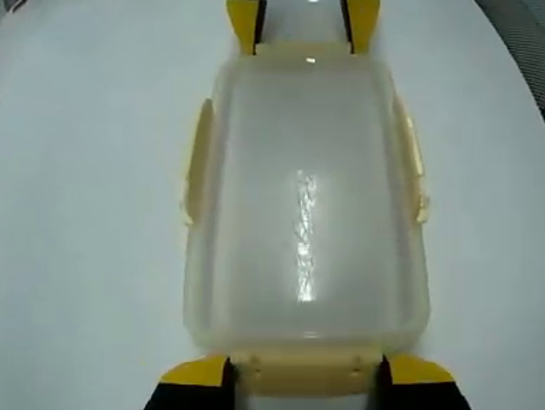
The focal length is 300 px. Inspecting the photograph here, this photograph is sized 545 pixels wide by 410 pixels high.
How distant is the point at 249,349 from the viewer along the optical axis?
107mm

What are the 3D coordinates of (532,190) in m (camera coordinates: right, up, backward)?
(0.155, 0.011, -0.129)

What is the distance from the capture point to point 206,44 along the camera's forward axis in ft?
0.668

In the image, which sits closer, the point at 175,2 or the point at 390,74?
the point at 390,74

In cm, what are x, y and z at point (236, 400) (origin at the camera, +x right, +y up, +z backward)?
(-1.9, -8.5, -11.1)

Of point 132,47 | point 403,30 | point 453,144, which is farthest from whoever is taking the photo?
point 132,47

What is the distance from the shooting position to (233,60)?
0.186 meters

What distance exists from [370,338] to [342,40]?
192mm

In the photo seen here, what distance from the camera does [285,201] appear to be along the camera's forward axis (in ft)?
0.432

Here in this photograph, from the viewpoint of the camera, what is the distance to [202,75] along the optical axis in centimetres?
18.9

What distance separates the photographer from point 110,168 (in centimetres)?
17.0

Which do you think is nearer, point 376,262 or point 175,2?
point 376,262

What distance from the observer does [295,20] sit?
204 millimetres

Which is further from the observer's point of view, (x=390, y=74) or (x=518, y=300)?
(x=390, y=74)

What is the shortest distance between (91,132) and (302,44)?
0.524 feet

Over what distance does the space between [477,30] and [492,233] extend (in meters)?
0.203

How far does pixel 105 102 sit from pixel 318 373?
0.743ft

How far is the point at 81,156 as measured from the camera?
0.179m

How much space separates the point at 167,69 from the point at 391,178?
17.5cm

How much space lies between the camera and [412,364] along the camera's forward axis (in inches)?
3.36

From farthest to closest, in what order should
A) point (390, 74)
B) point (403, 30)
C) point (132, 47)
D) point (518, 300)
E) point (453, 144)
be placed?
point (132, 47) → point (403, 30) → point (390, 74) → point (453, 144) → point (518, 300)

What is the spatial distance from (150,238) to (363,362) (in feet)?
0.385

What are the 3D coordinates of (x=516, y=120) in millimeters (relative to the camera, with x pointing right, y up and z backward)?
(164, 62, -149)
